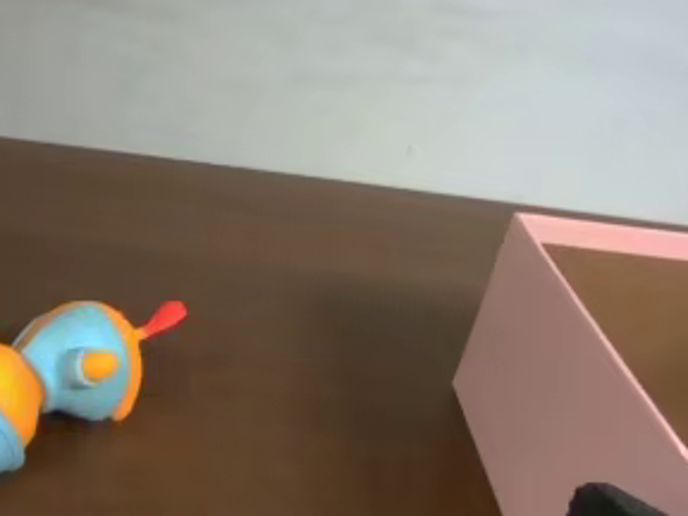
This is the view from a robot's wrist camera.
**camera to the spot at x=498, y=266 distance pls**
404 mm.

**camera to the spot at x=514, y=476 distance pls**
354 mm.

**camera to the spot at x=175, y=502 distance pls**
314 mm.

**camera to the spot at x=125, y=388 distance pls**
331 mm.

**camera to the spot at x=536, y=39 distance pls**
605 mm.

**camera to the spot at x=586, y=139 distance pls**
648 mm.

